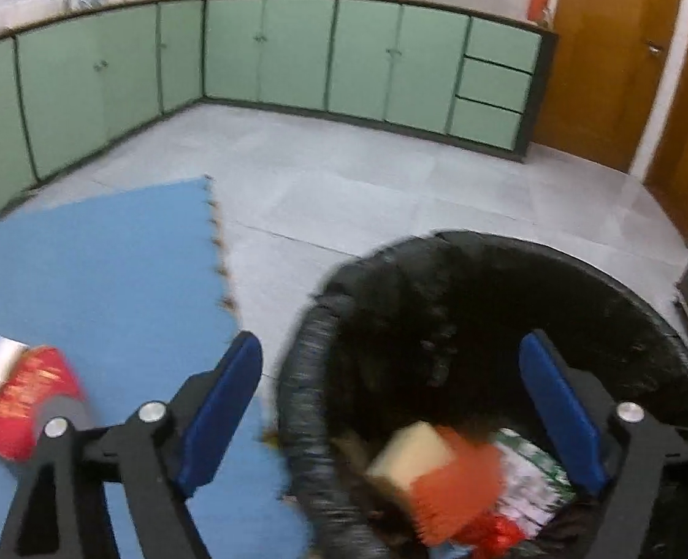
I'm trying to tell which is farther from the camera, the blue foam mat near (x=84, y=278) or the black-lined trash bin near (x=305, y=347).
the blue foam mat
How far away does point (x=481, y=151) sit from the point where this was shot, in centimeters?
roughly 190.9 centimeters
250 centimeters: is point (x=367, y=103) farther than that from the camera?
no
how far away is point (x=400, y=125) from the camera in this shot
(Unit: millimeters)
roughly 1990 millimeters
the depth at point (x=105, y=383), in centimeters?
roughly 20.4 centimeters
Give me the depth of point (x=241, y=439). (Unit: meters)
roughly 0.190 meters
